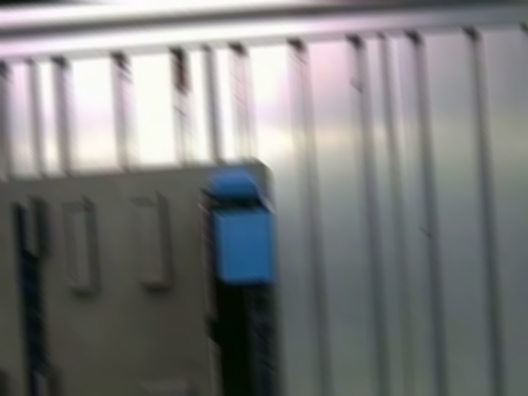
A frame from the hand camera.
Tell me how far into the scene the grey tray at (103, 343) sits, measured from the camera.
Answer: Around 13.4 inches.
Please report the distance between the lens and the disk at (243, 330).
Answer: Around 8.0 inches.
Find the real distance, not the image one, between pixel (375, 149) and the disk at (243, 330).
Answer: Around 8.0 inches.
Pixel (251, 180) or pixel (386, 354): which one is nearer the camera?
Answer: Pixel (251, 180).
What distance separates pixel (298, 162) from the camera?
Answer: Around 14.3 inches.
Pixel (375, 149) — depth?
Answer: Around 14.5 inches.
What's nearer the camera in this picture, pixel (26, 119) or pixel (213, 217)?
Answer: Pixel (213, 217).
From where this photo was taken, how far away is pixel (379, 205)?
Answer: Around 14.5 inches.
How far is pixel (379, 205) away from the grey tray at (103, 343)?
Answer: Around 8.1 inches.
